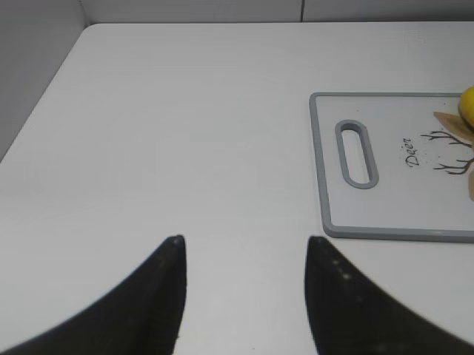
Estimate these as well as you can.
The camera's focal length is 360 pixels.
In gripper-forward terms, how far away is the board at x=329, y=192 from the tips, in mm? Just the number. 262
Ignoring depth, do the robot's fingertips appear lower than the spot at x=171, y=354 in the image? no
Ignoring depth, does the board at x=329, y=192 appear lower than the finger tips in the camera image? no
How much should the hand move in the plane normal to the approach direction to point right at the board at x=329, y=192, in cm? right: 10, then down: 9
